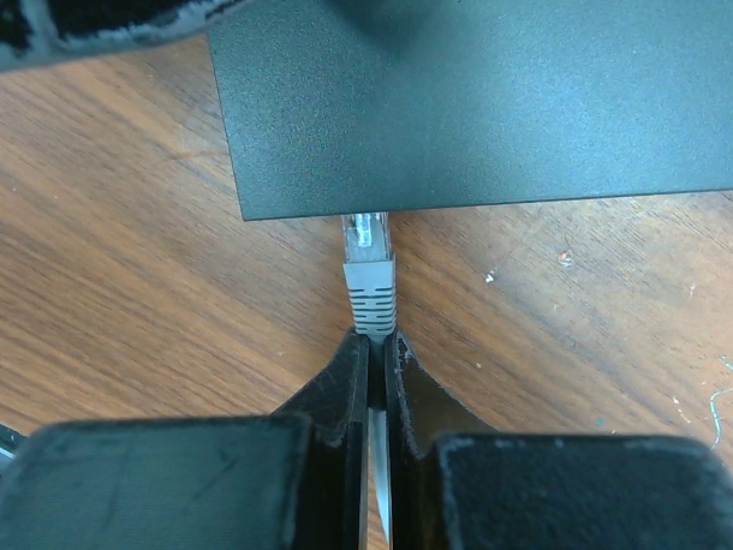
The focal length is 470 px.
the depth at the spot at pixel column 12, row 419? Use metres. Around 0.181 m.
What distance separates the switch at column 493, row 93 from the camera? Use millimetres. Approximately 99 mm.
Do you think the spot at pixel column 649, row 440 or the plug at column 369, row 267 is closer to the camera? Should be the spot at pixel column 649, row 440.
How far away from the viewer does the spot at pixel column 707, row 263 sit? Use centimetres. Roughly 13.1 cm.
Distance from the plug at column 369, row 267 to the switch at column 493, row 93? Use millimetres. About 51 mm apart.
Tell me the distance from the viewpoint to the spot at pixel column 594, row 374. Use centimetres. I'd estimate 14.8 cm.
